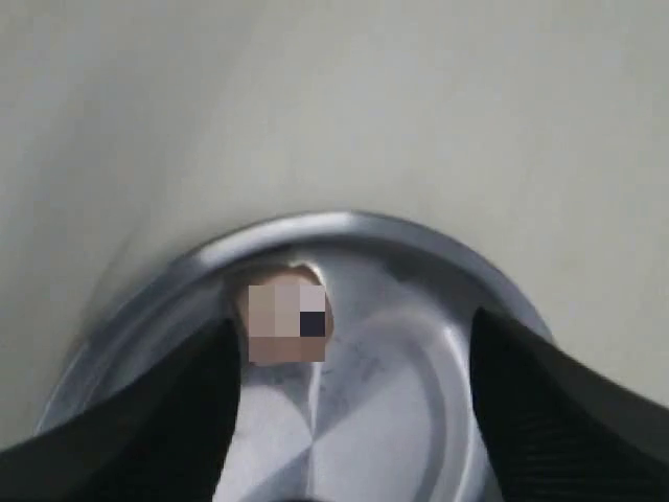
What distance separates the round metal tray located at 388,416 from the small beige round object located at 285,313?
~7.2 centimeters

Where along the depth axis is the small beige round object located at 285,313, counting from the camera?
~17.9 centimeters

